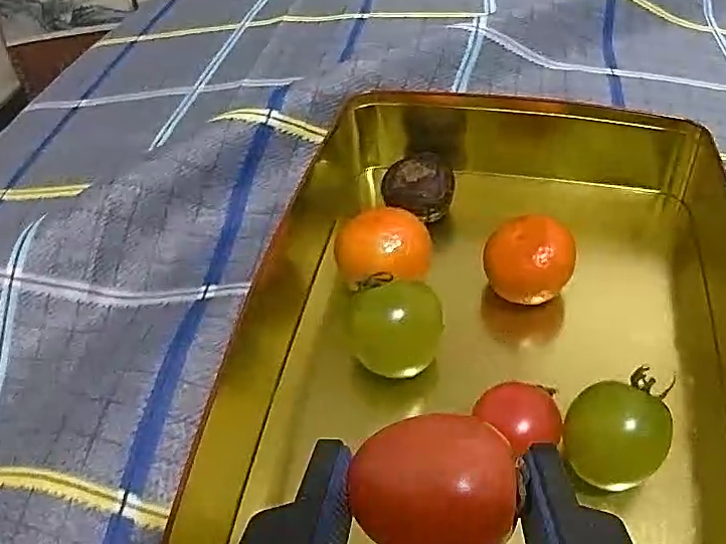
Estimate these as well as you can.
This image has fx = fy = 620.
Which way does the orange fruit at (528, 258) travel if it's shoved inward, toward the photo's middle, right or left?
=> Left
Which direction, right or left, would a camera pan that heads away from the orange fruit at (528, 258)?
=> Left
